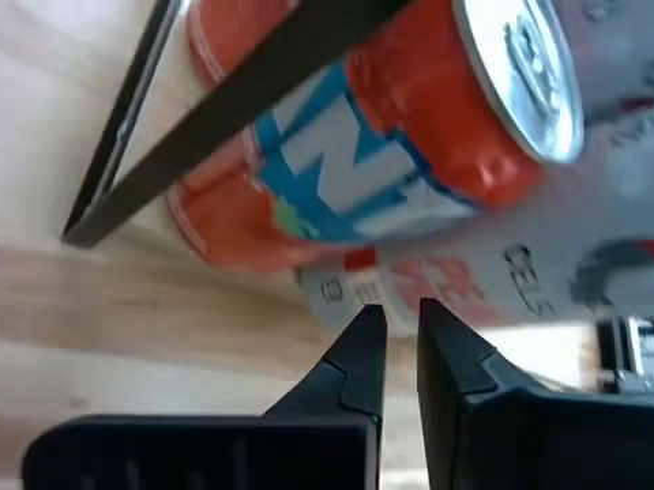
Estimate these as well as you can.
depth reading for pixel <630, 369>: 55.5 cm
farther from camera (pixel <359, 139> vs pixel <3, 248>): pixel <3, 248>
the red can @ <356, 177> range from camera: 13.6 cm
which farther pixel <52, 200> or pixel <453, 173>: pixel <52, 200>
